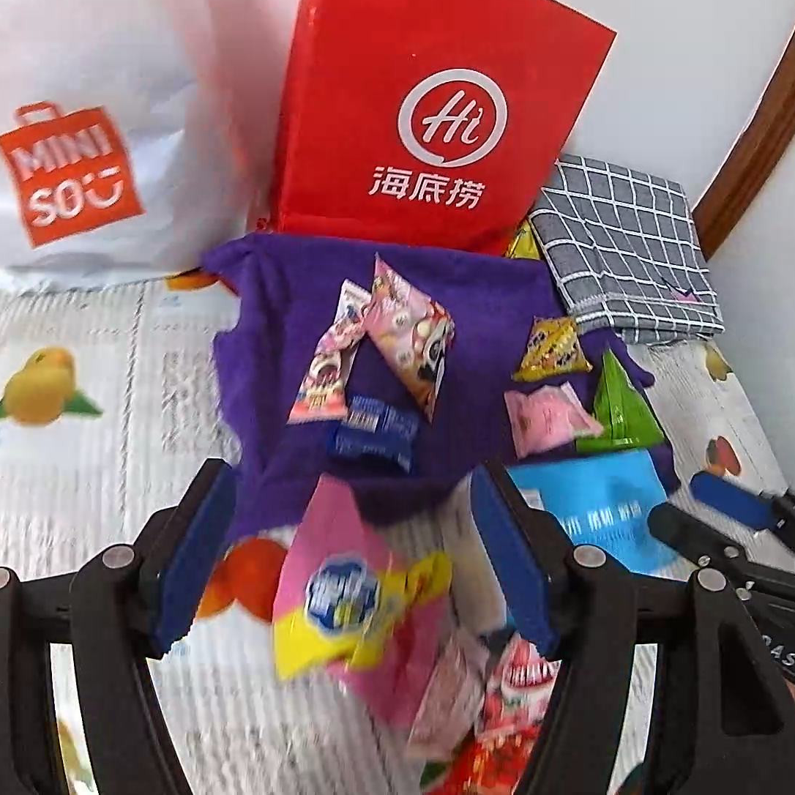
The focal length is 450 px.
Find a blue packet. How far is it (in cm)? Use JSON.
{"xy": [375, 430], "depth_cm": 27.5}
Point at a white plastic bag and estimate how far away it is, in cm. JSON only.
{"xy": [45, 33], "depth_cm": 14.1}
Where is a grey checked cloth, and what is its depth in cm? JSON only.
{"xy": [615, 231], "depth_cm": 45.6}
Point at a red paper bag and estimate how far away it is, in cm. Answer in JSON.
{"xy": [435, 89], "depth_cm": 26.9}
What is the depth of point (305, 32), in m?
0.24
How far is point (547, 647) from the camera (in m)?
0.06
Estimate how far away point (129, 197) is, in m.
0.25
